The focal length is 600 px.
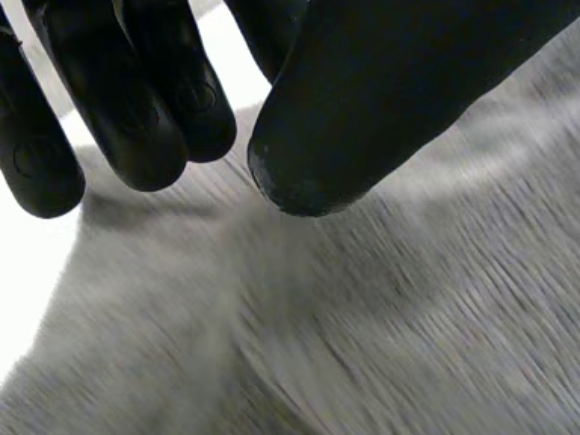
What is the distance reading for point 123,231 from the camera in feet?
0.972

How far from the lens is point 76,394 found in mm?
205

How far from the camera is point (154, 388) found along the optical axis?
0.195 metres

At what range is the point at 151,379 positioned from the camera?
19.9cm

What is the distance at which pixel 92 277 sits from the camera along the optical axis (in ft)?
0.884
